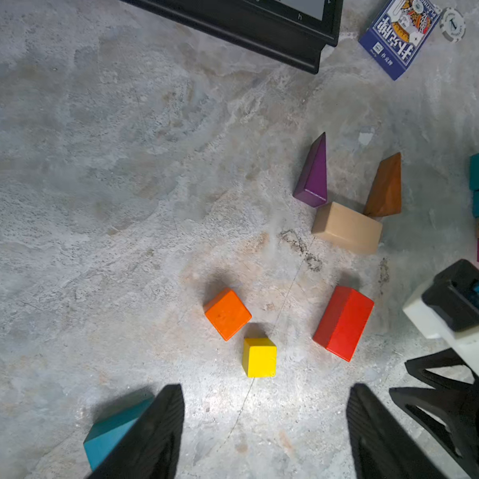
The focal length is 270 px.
Q1. Tell me whether the jaws would still fall short of the brown wedge at (385, 186) once pushed 20 in along their axis. Return a boolean.
A1. False

Q2. Tell me whether the jaws would still fall short of the beige block once pushed 3.4 in along their axis. Return a boolean.
A2. True

Q3. Tell me whether the jaws would still fall short of the purple wedge at (313, 177) once pushed 10 in along their axis. Return a boolean.
A3. False

Q4. Does the purple wedge at (313, 177) lie on the left-hand or right-hand side of the gripper?
A4. Right

